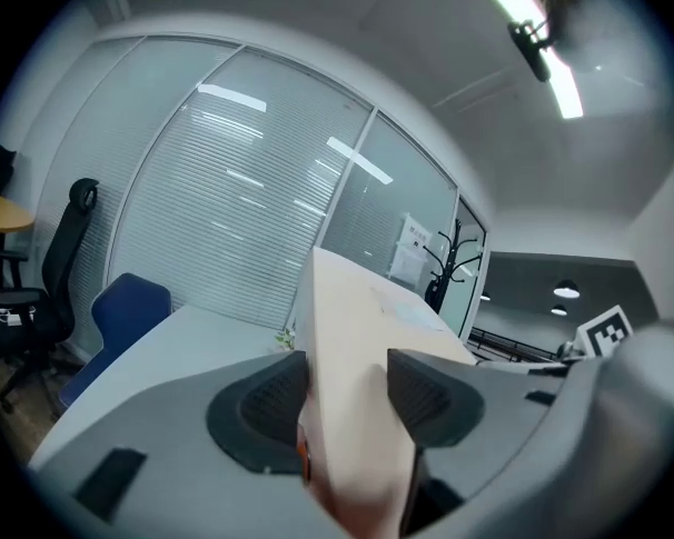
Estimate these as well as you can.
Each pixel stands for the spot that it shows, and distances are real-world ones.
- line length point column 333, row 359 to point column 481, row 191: 96.0 inches
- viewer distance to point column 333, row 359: 3.8 inches
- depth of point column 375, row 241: 40.3 inches
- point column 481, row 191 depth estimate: 59.3 inches
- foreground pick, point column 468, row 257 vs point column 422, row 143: Point column 422, row 143
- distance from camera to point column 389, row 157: 39.4 inches
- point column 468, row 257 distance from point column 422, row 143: 51.2 inches
